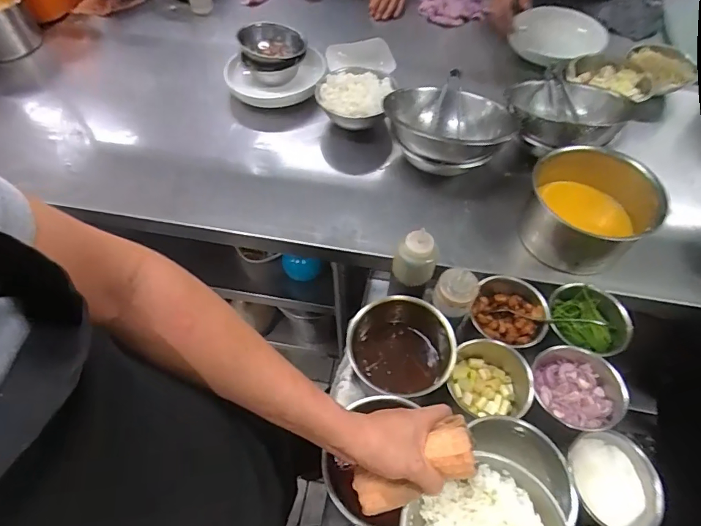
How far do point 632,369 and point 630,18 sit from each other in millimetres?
878

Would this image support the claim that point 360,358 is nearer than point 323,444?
No

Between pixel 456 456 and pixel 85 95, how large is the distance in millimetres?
1288

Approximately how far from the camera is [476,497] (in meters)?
0.48

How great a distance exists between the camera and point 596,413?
61.9 centimetres

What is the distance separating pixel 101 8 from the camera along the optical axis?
119.3 cm

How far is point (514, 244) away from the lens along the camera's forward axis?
0.77 m

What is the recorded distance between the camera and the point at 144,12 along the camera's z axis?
1197 millimetres

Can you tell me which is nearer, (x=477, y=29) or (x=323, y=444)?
(x=323, y=444)

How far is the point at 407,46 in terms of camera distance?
4.066 ft

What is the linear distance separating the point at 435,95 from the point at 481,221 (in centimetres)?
27.5

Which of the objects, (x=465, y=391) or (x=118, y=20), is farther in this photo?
(x=118, y=20)

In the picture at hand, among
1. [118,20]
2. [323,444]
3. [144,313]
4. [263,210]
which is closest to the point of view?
[144,313]

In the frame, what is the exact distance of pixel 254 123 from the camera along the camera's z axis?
1.01 metres

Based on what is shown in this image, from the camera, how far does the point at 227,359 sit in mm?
377

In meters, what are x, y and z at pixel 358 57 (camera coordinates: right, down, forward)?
(0.019, -0.485, 1.016)

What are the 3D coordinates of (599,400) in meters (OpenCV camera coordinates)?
(0.363, 0.201, 0.632)

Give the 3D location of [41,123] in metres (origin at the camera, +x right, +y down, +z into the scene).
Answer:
(-0.781, -0.354, 1.082)

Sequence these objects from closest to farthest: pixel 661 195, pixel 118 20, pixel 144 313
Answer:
pixel 144 313 → pixel 661 195 → pixel 118 20

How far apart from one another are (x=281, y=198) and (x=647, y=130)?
0.83 metres

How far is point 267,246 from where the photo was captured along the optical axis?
0.80 meters

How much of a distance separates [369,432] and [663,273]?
62.7 centimetres

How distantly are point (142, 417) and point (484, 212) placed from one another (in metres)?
0.67
